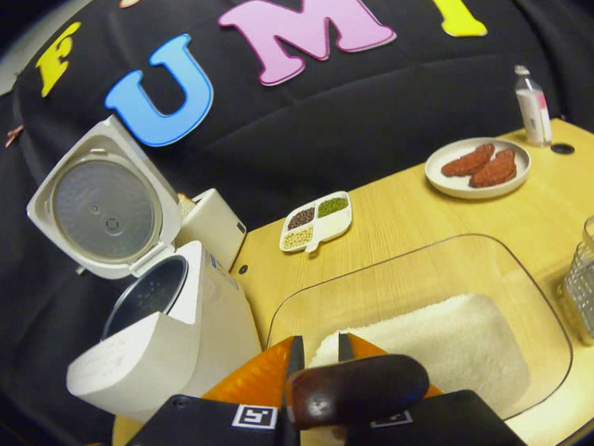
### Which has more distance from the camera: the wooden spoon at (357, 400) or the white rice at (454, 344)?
The white rice.

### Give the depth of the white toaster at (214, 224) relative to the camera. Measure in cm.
Around 54.7 cm.

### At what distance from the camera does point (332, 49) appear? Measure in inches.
Around 18.6 in.

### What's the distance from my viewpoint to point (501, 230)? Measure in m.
Around 0.257 m.

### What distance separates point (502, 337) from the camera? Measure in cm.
Around 15.0 cm.

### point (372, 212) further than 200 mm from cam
Yep.

